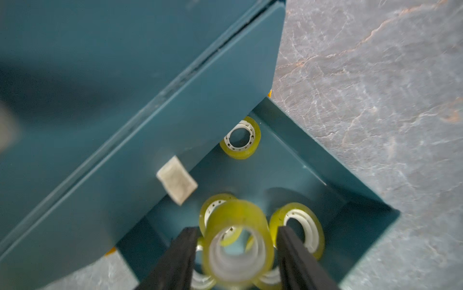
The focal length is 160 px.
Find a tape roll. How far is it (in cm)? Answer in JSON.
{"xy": [241, 153], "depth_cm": 18.9}
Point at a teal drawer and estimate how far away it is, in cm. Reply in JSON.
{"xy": [291, 170], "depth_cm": 19.2}
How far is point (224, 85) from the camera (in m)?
0.082
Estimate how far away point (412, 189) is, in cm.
17.3
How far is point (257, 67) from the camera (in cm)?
9.0
